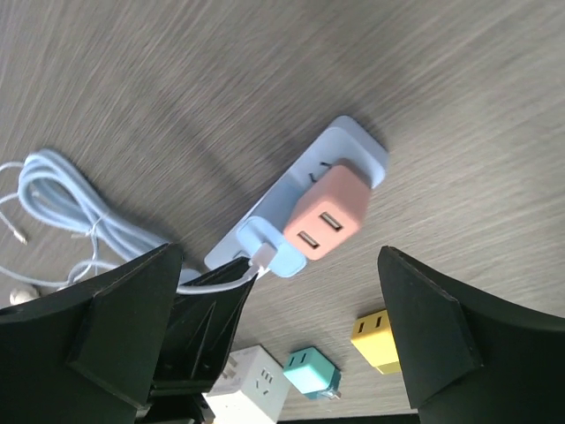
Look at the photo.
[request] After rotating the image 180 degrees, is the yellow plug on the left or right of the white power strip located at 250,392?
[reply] left
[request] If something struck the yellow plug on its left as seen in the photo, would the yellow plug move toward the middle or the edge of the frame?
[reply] the edge
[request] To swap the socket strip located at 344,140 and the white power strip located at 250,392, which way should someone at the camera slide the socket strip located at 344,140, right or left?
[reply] left
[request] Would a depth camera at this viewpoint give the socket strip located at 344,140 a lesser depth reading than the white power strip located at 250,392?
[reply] yes
